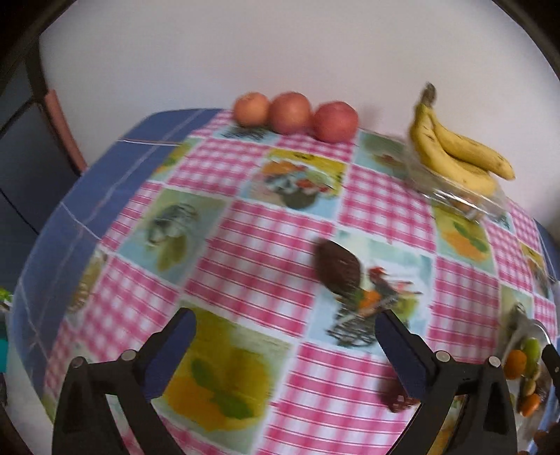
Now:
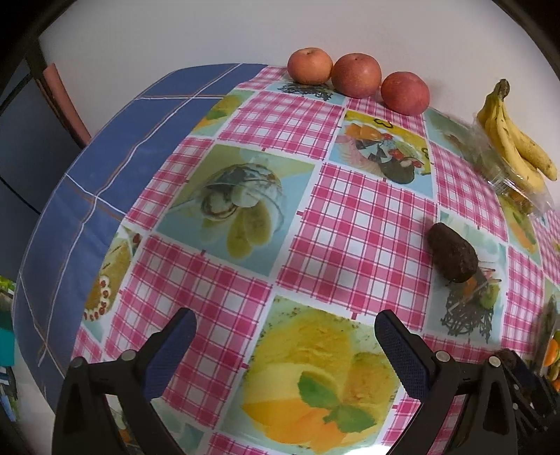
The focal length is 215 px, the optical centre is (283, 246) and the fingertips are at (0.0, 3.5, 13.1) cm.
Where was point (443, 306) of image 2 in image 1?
[330, 318]
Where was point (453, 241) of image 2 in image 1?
[330, 256]
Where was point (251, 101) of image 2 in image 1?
[197, 148]
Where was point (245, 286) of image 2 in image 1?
[165, 292]
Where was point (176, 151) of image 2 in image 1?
[138, 193]
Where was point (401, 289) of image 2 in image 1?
[283, 301]
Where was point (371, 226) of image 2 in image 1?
[260, 248]
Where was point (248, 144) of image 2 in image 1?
[185, 188]
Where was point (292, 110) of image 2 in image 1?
[225, 155]
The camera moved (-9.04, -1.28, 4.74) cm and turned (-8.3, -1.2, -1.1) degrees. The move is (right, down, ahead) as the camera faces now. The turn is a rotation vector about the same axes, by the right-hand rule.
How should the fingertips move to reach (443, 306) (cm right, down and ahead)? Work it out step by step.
Same point in image 1: (330, 318)
Lens distortion: too large to triangulate
Depth ≈ 13.9 cm
Right of the camera ≈ 13.5 cm
Down from the camera ≈ 5.1 cm
From the fingertips = (right, down, depth) - fingertips = (13.5, 5.1, 13.9) - (0.0, 3.5, 13.1) = (13.5, 1.6, 0.8) cm
Between the fingers? no
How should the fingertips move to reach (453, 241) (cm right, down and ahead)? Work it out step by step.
Same point in image 1: (330, 256)
Lens distortion: too large to triangulate
Depth ≈ 13.3 cm
Right of the camera ≈ 13.6 cm
Down from the camera ≈ -0.4 cm
From the fingertips = (right, down, depth) - fingertips = (13.6, -0.4, 13.3) - (0.0, 3.5, 13.1) = (13.6, -3.9, 0.2) cm
Between the fingers? no
